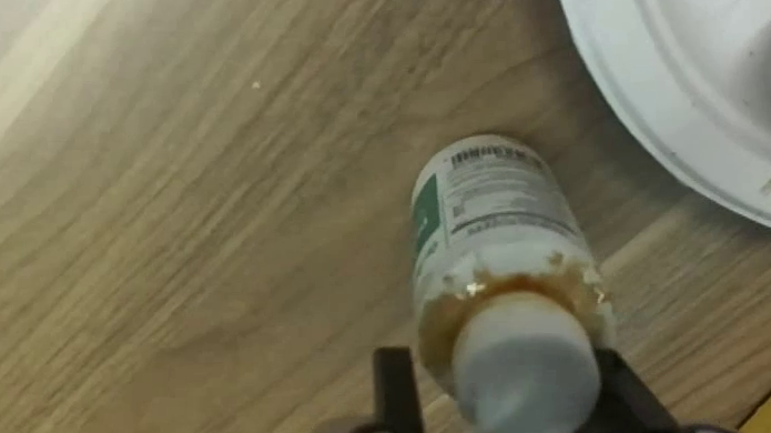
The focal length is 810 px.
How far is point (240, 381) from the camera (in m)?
0.266
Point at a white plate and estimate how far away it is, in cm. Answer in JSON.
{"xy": [733, 64], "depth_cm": 21.1}
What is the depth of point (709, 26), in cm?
20.8
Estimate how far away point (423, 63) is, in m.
0.217
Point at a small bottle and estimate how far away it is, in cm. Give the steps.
Pixel: (511, 305)
Edges: (416, 324), (594, 259)
Span in the image = sqrt((594 - 416)^2 + (324 - 259)^2) = 189 px
Real span: about 3.9 cm
Distance from the camera = focal length * real span / span in the image = 810 * 3.9 / 189 = 16.7 cm
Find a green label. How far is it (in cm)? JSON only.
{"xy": [428, 200], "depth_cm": 20.7}
